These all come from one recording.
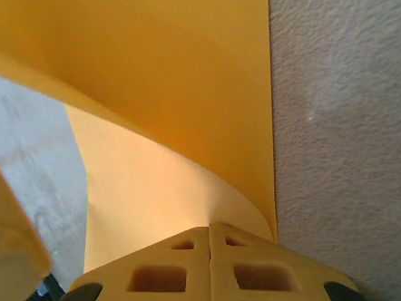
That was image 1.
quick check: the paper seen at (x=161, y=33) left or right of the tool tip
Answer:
left
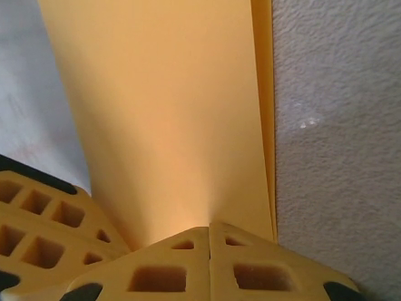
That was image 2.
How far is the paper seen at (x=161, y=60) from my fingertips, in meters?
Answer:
about 0.049 m
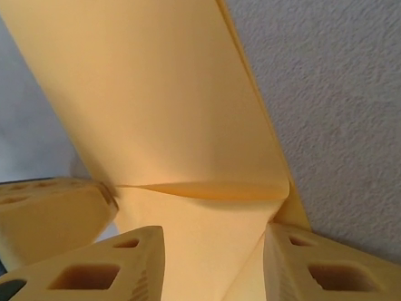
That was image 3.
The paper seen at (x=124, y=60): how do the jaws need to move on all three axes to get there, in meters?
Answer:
0.026 m to the left / 0.039 m up / 0.030 m forward
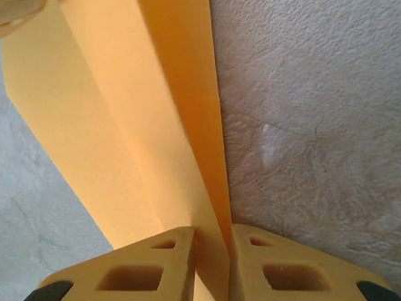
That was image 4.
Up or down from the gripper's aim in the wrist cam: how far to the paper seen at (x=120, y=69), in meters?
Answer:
0.041 m up
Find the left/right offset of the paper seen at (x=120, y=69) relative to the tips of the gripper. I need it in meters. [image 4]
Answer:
0.025 m to the left
